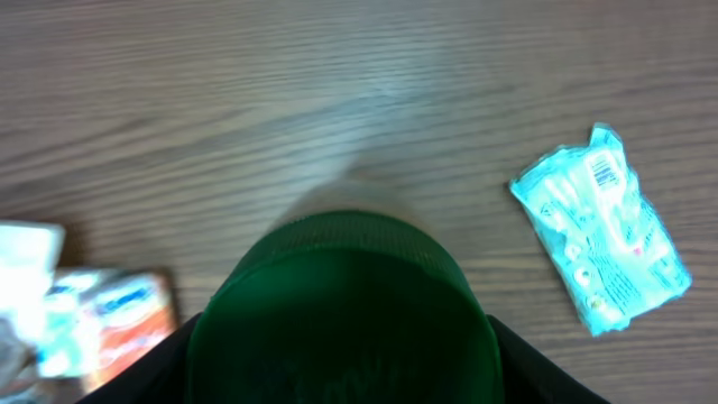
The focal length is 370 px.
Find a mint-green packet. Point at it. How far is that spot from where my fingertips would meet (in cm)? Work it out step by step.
Where the fingertips would meet: pixel (354, 334), depth: about 9.5 cm
Mint-green packet: pixel (599, 228), depth: about 24.0 cm
Ahead = object depth - fingertip depth = 24.0 - 9.5 = 14.5 cm
Right of the fingertips: about 16.2 cm
Down from the fingertips: about -1.6 cm
Straight-line distance = sqrt(ahead^2 + right^2 + down^2) = sqrt(14.5^2 + 16.2^2 + (-1.6)^2) = 21.8 cm
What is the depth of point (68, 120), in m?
0.270
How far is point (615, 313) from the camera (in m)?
0.237
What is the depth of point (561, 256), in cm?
24.8
